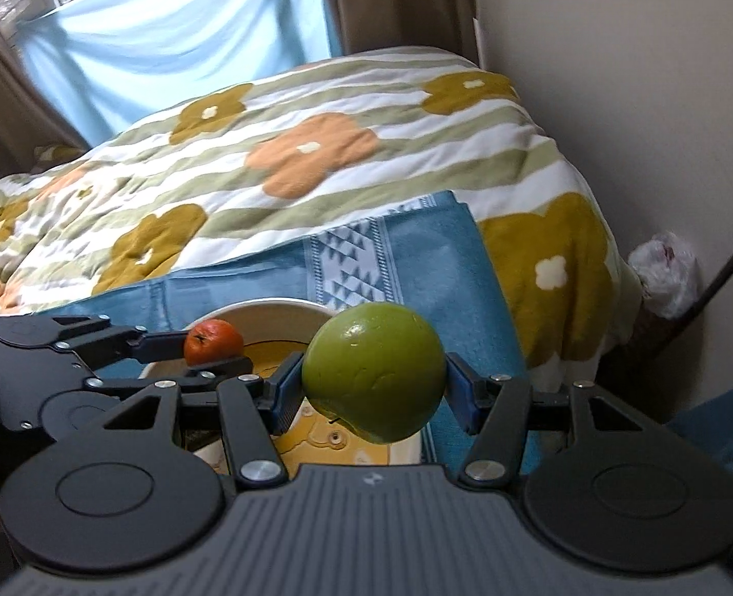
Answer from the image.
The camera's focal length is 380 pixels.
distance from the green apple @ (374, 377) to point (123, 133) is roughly 139 centimetres
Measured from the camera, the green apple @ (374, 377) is 12 centimetres away.
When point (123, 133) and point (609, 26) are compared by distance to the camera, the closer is point (609, 26).
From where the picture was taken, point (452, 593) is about 3 centimetres away.
